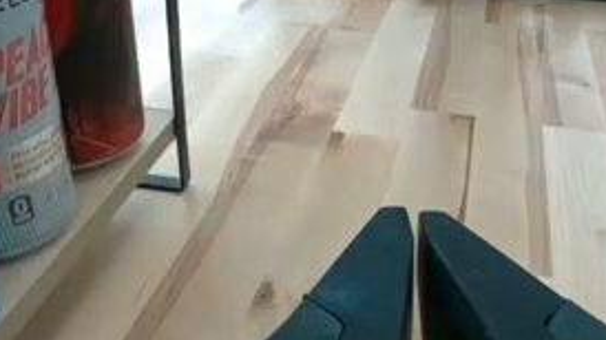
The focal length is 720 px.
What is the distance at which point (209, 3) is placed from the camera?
2.140ft

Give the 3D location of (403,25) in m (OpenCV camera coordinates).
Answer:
(0.088, -0.126, 0.612)

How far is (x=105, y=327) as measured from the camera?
31.3 centimetres

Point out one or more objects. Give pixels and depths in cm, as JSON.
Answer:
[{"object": "red Coca-Cola can", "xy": [89, 9], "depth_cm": 28.7}]

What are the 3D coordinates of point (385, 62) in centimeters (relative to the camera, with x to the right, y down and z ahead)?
(6.5, -8.3, 54.8)

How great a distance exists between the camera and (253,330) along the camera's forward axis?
312 millimetres

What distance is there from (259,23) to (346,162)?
232 millimetres

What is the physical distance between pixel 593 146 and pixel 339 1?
306 mm

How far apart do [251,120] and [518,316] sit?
0.405 metres

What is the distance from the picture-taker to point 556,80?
1.718ft

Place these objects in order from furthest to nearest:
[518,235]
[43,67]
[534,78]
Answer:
1. [534,78]
2. [518,235]
3. [43,67]

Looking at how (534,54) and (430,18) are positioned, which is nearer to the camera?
(534,54)

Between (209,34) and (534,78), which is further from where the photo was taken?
(209,34)

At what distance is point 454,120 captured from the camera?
471 mm

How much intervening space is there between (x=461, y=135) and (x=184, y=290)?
210 millimetres

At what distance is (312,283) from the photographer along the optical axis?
1.102ft

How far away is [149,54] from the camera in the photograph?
0.552 metres

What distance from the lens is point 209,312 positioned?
1.054 feet
